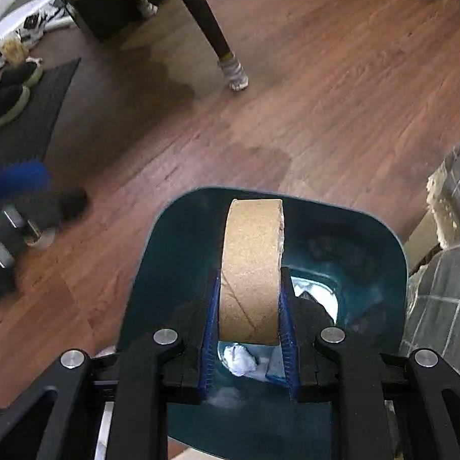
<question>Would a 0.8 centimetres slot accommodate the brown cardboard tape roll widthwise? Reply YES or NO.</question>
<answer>NO</answer>
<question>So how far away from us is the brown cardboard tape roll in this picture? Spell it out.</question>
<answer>twelve centimetres</answer>
